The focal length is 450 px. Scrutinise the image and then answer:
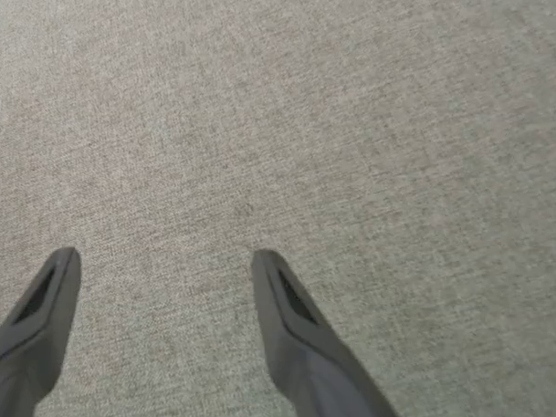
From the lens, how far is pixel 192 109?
18.5 centimetres

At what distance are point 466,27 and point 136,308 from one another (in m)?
0.163

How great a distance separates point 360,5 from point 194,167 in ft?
0.332

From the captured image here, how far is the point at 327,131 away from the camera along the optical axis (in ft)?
0.571

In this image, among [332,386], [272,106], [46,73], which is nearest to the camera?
[332,386]

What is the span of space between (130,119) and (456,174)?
4.91 inches

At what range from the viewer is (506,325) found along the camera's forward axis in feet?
0.470

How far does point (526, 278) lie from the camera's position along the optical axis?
5.83 inches

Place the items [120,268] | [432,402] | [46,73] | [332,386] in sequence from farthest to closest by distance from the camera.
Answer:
1. [46,73]
2. [120,268]
3. [432,402]
4. [332,386]

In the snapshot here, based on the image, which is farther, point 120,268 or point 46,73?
point 46,73

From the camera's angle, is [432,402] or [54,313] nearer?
[54,313]

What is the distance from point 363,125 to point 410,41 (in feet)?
0.143

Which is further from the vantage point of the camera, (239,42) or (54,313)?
(239,42)

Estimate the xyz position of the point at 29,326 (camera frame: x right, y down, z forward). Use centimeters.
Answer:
(-4.4, 2.1, 7.3)

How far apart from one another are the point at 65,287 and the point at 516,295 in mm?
125

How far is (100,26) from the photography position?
0.729 ft

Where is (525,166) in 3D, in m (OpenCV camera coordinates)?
(0.076, -0.013, 0.162)

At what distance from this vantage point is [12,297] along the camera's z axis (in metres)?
0.156

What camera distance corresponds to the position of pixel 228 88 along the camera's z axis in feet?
0.619

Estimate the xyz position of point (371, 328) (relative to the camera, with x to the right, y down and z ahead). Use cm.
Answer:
(2.7, 3.6, 14.5)

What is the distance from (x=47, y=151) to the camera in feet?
0.604

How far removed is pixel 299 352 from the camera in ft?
0.270

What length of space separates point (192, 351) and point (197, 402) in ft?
0.051
